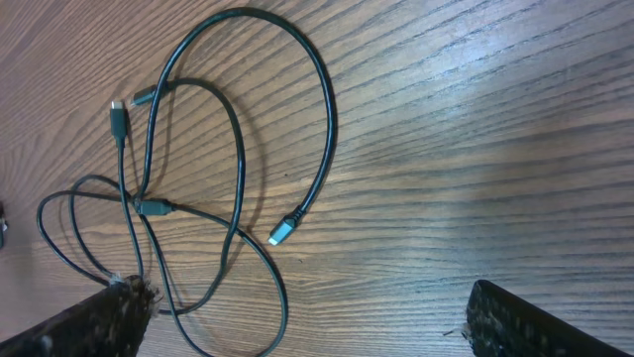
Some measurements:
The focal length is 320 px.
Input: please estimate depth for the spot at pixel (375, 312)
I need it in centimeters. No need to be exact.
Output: Depth: 21 centimeters.
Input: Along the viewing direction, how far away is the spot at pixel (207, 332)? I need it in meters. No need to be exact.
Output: The spot at pixel (207, 332) sits about 0.31 meters away.
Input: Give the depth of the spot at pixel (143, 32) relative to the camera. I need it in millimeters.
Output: The spot at pixel (143, 32) sits about 251 millimeters away.
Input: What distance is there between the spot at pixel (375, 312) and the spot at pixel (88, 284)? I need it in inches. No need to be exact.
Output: approx 15 inches
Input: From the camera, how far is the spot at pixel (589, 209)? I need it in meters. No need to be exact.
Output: I'd say 0.14 meters.
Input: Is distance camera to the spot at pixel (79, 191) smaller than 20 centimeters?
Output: nope
